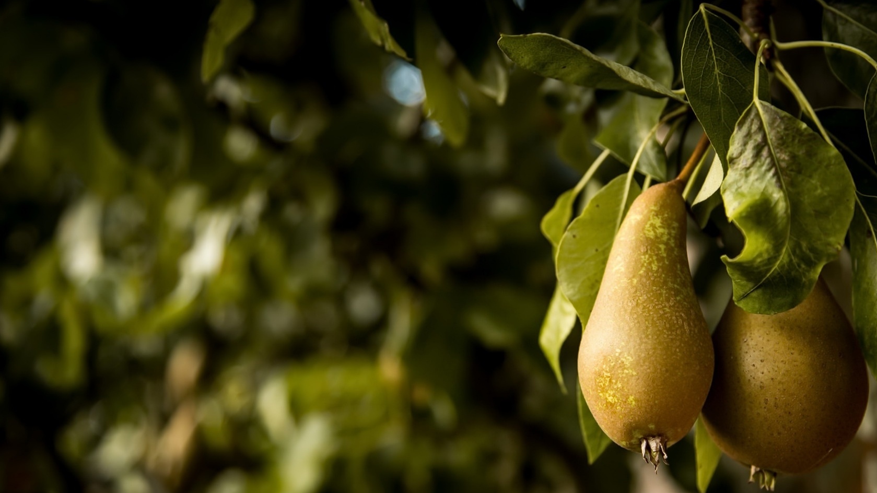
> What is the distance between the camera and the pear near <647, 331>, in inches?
13.4in
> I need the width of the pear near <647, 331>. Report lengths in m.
0.049m
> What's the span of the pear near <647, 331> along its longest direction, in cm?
11.0cm
